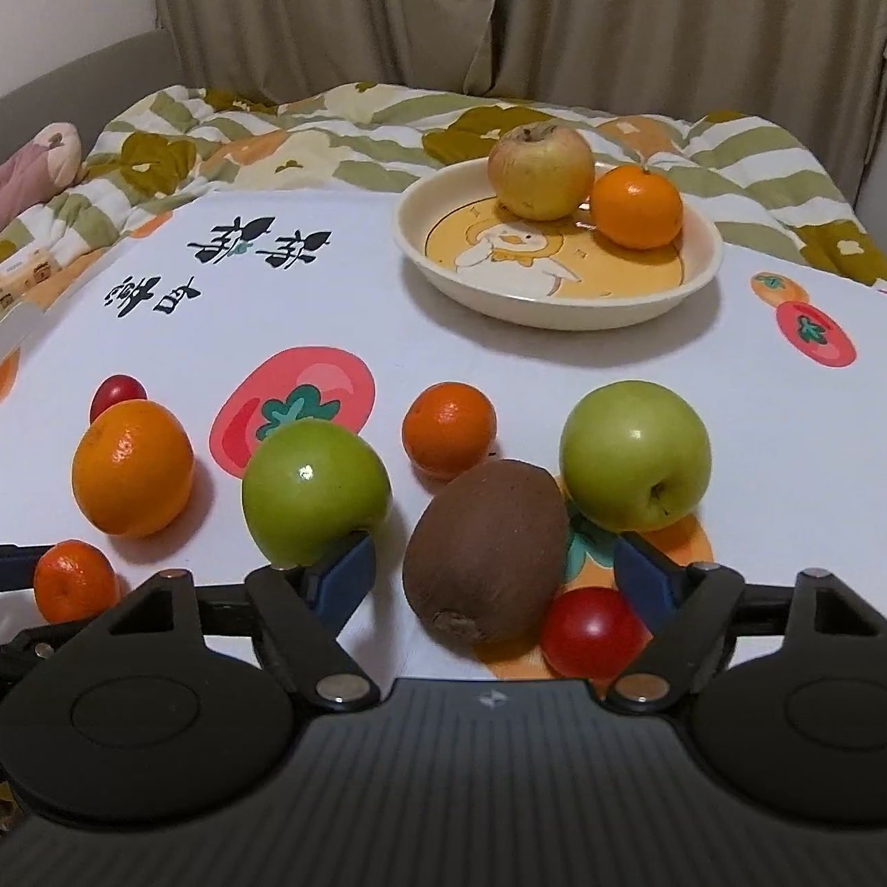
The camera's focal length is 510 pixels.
Q1. Depth reading at the green apple at x=636, y=445? Answer in a sentence.
A1. It's 15.6 cm away.

Q2. How wide do my fingers need to spread to hold the kiwi? Tell me briefly.
A2. Something like 4.2 cm.

Q3. How far back from the lens is the red tomato at x=325, y=383? Tell me briefly.
A3. Close to 23.4 cm.

Q4. Please report the distance between the lens and the kiwi. Answer in a sentence.
A4. It's 11.8 cm away.

